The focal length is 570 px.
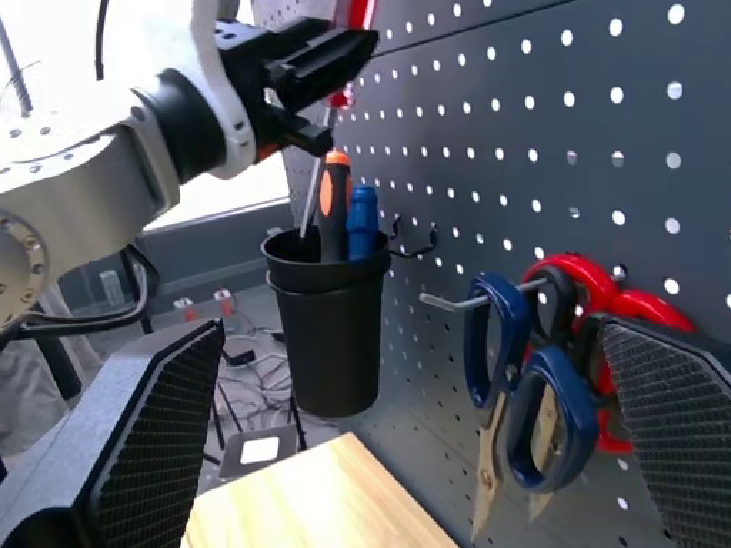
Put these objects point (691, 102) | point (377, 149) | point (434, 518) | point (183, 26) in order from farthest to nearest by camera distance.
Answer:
point (434, 518) > point (377, 149) > point (183, 26) > point (691, 102)

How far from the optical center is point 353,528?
18.72 inches

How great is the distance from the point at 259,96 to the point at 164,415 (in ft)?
0.68

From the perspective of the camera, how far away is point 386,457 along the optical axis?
1.893 ft

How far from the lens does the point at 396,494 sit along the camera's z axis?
1.653 ft

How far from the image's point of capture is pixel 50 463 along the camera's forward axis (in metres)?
0.06

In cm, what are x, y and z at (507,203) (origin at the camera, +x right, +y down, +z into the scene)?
(7.0, -3.4, 27.7)

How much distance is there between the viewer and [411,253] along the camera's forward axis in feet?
1.22

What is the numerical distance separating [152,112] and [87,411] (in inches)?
7.38

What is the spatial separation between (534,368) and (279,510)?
0.39m

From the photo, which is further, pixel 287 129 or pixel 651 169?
pixel 287 129

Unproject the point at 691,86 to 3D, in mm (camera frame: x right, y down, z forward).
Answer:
(103, -59, 178)

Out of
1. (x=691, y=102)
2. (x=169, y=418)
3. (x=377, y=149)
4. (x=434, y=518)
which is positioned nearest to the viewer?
(x=169, y=418)

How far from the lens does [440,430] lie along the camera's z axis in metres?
0.45

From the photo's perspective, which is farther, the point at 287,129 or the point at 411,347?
the point at 411,347

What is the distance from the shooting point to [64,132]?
21.4 cm

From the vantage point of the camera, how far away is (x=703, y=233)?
0.18 m

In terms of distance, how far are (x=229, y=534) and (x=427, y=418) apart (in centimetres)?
21.3

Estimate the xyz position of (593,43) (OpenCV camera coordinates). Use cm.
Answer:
(8.4, -8.5, 20.9)

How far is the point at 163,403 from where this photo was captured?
0.07 metres

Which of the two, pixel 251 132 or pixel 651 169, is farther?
pixel 251 132

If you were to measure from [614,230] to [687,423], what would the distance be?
6.02 inches

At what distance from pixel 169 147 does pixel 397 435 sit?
1.257ft
